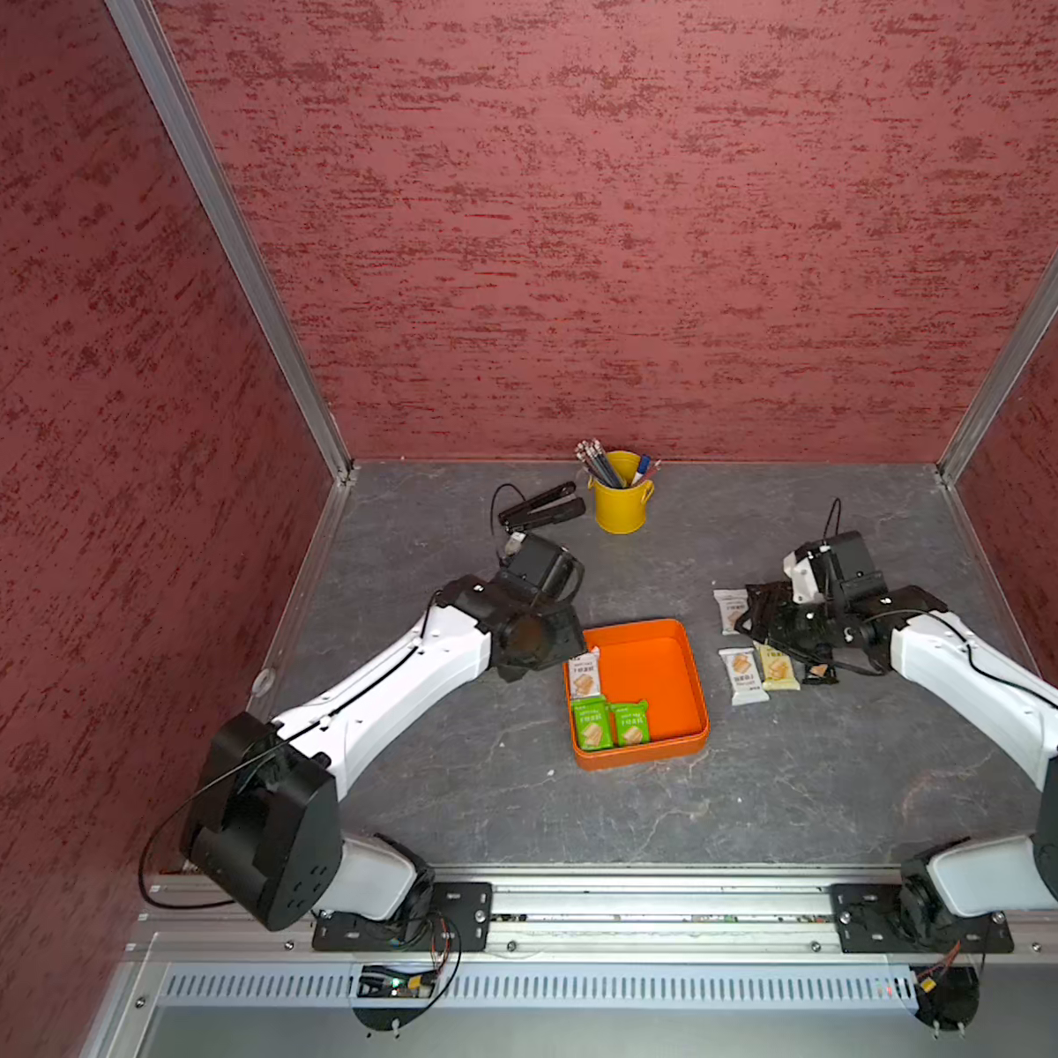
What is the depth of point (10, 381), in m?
0.59
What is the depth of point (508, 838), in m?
0.81
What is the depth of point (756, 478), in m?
1.23
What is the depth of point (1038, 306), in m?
0.98
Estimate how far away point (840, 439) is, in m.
1.23
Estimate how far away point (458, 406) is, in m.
1.17
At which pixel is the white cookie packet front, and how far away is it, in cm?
(741, 671), 94.6 cm
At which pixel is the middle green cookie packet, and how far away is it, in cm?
(632, 718), 89.8 cm
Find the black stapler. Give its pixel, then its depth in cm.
(562, 502), 114.9 cm
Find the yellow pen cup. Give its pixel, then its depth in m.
(619, 510), 1.093 m
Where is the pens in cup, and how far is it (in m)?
(590, 451), 1.016 m
